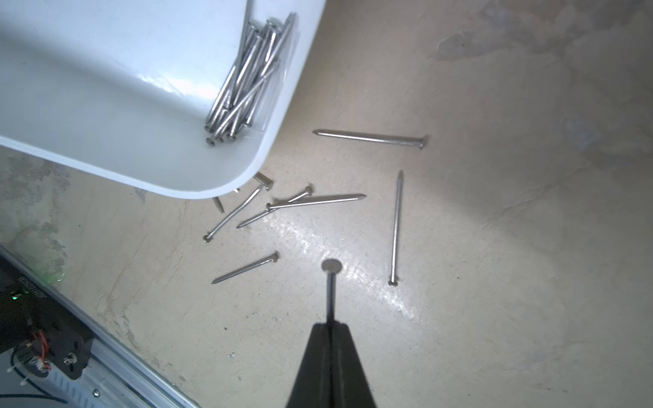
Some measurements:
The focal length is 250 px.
<question>Using depth, how far is the spot at x=102, y=392 from the spot at x=568, y=27, in centimeters? Roughly is fine.</question>
<answer>54cm.</answer>
<question>i need the depth for the spot at x=568, y=27
Answer in centimeters. Roughly is fine.</question>
<answer>13cm.</answer>
<question>For this image, determine the depth of the spot at x=428, y=168. Answer in centimeters. Roughly is fine.</question>
<answer>16cm.</answer>
<question>How far would I have to move to get from the spot at x=425, y=297 to the spot at x=37, y=159 in a straight line, in centimeters? Roughly is fine.</question>
<answer>42cm.</answer>
<question>Can you tell how far the spot at x=121, y=104 is from the camera, in centimeters? Roughly is fine.</question>
<answer>17cm.</answer>
<question>What's the spatial distance between the spot at x=121, y=104 and the spot at x=527, y=326, in centimeters? Roughly is fine.</question>
<answer>31cm.</answer>
<question>what depth is the spot at x=527, y=326 at
Answer in centimeters. Roughly is fine.</question>
<answer>17cm.</answer>
